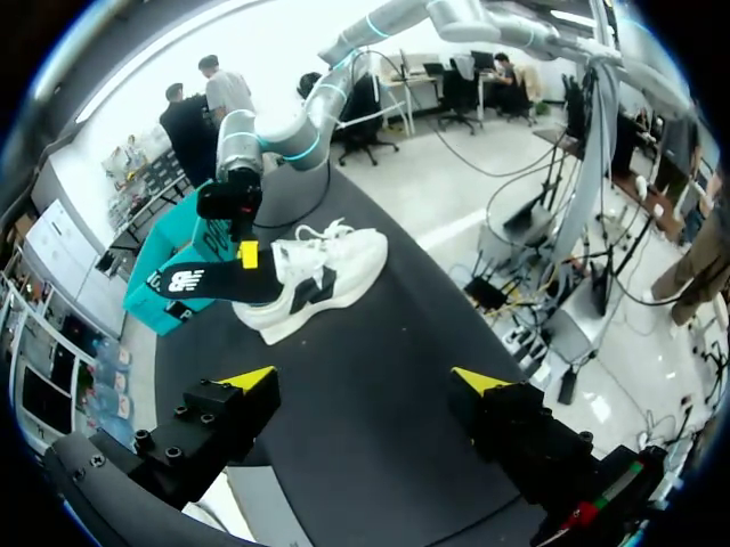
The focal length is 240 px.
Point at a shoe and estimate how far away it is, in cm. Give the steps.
Position in the image: (327, 270)
Edge pixels: (293, 241), (327, 309)
Size in pixels = sqrt((327 - 293)^2 + (309 - 241)^2) = 76 px
Real size: about 12.8 cm
Depth = focal length * real size / size in pixels = 240 * 12.8 / 76 = 40.4 cm
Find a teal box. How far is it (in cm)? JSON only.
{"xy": [201, 239], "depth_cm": 42.5}
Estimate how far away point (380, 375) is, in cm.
32.5
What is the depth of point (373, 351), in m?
0.350
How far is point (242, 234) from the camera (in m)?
0.336
